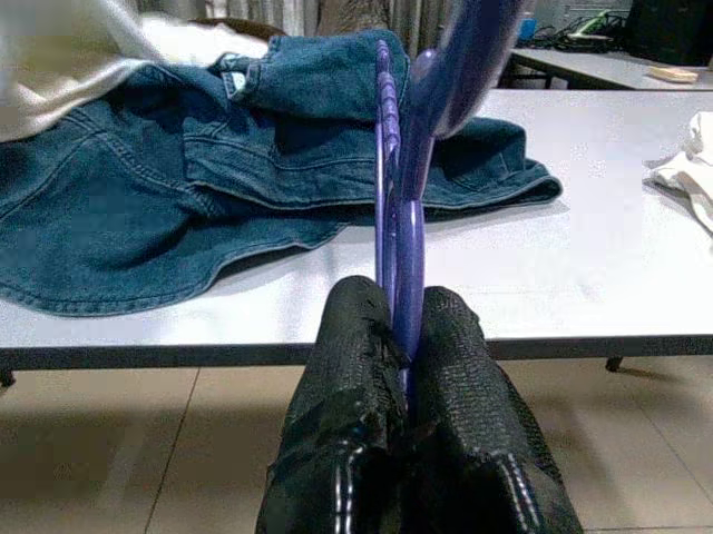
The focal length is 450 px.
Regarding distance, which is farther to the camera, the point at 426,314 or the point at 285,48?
the point at 285,48

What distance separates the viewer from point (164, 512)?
0.829 meters

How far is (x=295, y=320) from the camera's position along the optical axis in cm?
24.4

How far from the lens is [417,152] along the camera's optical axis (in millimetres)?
66

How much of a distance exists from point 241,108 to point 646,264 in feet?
0.975

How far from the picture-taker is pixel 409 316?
0.074m

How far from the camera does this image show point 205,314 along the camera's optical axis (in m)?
0.245

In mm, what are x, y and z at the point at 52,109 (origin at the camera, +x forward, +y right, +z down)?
(297, -199, -102)

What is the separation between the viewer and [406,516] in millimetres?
60

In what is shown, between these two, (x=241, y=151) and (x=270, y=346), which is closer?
(x=270, y=346)

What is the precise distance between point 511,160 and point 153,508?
87.2cm

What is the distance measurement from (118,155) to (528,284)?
10.95 inches

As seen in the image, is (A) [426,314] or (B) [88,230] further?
(B) [88,230]

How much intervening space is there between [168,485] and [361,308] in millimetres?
965

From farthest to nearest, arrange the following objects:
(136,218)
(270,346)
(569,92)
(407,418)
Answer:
1. (569,92)
2. (136,218)
3. (270,346)
4. (407,418)

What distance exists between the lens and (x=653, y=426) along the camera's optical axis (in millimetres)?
1021

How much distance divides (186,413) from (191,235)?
2.743 ft

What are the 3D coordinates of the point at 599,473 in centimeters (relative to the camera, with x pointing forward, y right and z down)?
(92.2, 51.1, 43.7)

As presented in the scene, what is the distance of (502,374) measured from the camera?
0.225 feet

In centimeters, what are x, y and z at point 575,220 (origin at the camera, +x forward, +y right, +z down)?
(36.1, 18.0, -3.4)

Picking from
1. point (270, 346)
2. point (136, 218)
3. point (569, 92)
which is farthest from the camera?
point (569, 92)

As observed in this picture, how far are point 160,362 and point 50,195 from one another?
0.469 feet

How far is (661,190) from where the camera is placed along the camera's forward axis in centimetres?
42.2
